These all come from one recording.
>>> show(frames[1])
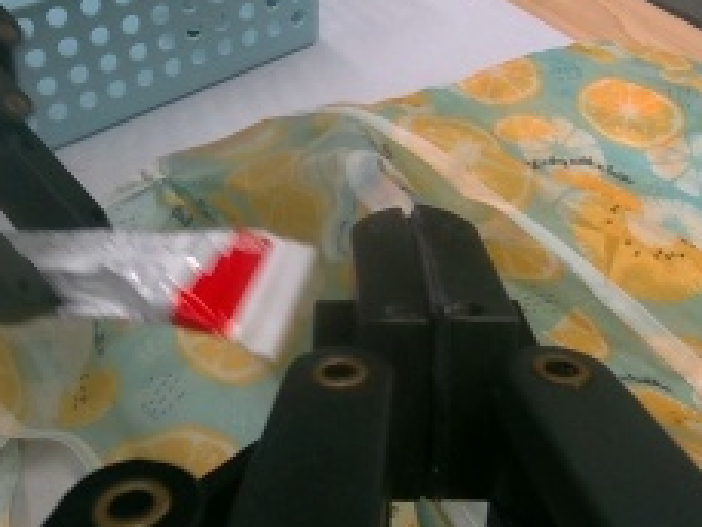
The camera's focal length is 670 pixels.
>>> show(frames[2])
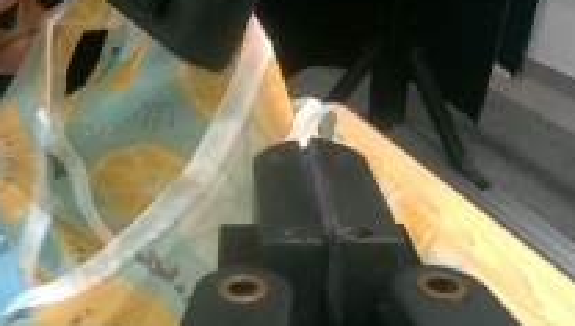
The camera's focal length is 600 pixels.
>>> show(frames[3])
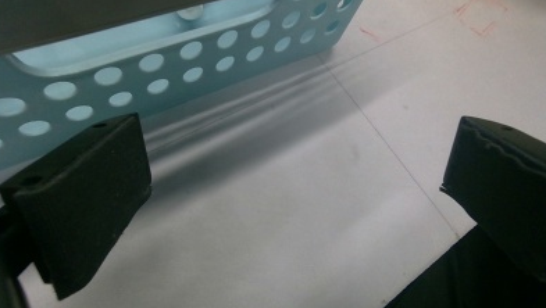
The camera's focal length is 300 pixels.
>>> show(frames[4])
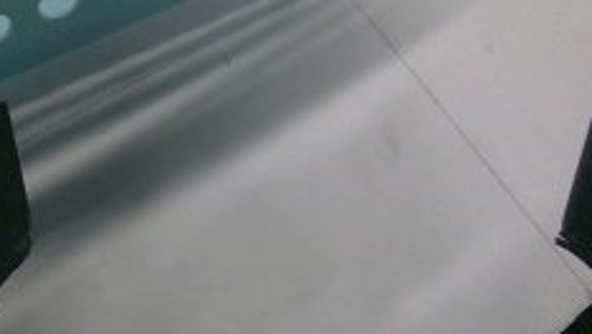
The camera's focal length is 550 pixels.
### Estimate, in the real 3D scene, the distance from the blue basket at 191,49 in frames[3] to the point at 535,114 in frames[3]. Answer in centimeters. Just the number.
20.4

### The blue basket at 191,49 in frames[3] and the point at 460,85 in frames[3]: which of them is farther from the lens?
point at 460,85 in frames[3]

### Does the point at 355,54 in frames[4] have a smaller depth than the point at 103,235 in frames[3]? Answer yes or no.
No

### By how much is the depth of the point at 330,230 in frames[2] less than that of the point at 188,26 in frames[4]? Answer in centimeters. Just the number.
6.0

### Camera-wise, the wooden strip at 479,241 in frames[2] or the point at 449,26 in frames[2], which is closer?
wooden strip at 479,241 in frames[2]

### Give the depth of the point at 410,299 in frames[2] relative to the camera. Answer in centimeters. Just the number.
6.9

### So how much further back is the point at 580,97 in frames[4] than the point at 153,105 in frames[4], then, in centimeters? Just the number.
3.0

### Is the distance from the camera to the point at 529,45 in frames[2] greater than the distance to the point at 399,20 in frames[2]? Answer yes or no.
Yes

